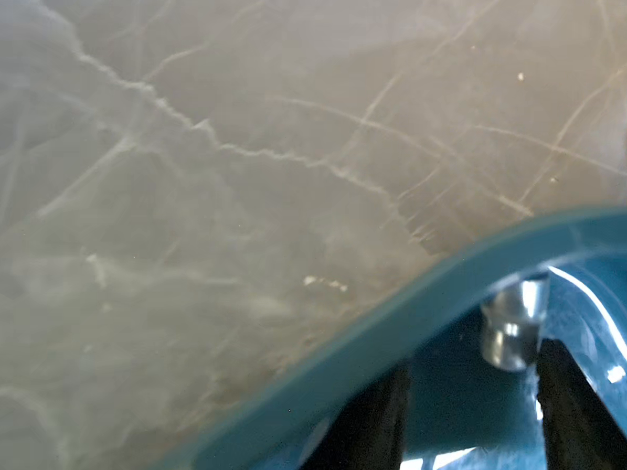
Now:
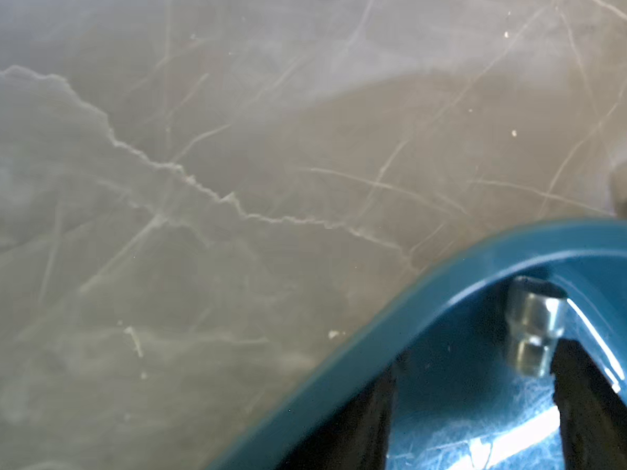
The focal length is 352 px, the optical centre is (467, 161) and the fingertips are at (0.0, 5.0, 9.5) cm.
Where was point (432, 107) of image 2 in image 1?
[429, 41]
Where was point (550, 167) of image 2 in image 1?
[559, 117]
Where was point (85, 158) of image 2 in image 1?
[49, 71]
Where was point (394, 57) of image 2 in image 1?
out of view
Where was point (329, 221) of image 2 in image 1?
[310, 158]
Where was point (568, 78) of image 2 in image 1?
[586, 19]
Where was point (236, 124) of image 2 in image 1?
[213, 45]
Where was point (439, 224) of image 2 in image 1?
[431, 171]
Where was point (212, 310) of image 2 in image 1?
[180, 244]
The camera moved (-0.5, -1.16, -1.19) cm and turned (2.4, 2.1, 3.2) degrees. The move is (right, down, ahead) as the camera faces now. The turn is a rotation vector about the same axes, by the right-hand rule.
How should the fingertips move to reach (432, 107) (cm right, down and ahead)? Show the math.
Same point in image 1: (429, 41)
Lens distortion: small, but non-square pixels can throw off triangulation
Estimated depth ~ 11.9 cm
Right of the camera = (x - centre x) * depth / focal length = (432 - 467) * 11.9 / 352 = -1.2 cm
Down from the camera = (y - centre y) * depth / focal length = (107 - 161) * 11.9 / 352 = -1.8 cm
Offset = (right, down, depth) - fingertips = (-1.2, -1.8, 11.9) - (0.0, 5.0, 9.5) = (-1.2, -6.8, 2.4) cm
Between the fingers? no
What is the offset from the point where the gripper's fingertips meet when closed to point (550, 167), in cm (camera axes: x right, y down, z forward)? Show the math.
Same point in image 1: (559, 117)
Lens distortion: small, but non-square pixels can throw off triangulation
Estimated depth ~ 12.3 cm
Right of the camera = (x - centre x) * depth / focal length = (550 - 467) * 12.3 / 352 = 2.9 cm
Down from the camera = (y - centre y) * depth / focal length = (167 - 161) * 12.3 / 352 = 0.2 cm
Offset = (right, down, depth) - fingertips = (2.9, 0.2, 12.3) - (0.0, 5.0, 9.5) = (2.9, -4.8, 2.8) cm
Between the fingers? no
